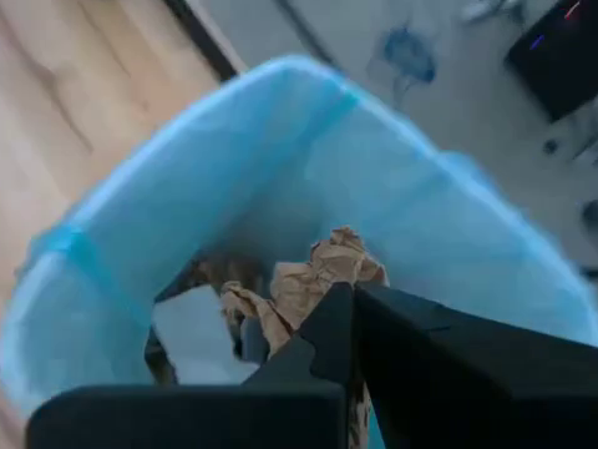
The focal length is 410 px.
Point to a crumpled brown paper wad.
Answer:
(323, 277)

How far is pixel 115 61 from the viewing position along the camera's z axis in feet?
1.58

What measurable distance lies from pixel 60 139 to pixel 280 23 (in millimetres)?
1473

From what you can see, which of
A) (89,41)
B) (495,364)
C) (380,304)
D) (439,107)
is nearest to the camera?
(495,364)

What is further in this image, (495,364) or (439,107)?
(439,107)

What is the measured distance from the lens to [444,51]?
2.00 m

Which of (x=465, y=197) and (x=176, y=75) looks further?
(x=176, y=75)

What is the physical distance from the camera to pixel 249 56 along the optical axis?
1561 millimetres

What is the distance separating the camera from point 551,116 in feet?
6.94

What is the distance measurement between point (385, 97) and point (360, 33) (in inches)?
13.84

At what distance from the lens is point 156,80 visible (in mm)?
492

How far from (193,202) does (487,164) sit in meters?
1.89

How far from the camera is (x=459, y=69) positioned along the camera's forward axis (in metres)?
2.00

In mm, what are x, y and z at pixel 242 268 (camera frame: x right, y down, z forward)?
(-45, 35, 320)

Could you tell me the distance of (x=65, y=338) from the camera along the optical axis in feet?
0.42

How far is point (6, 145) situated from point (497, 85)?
7.276 ft

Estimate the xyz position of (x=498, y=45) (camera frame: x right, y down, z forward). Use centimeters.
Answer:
(111.3, -99.4, 219.5)

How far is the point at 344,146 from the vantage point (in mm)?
213
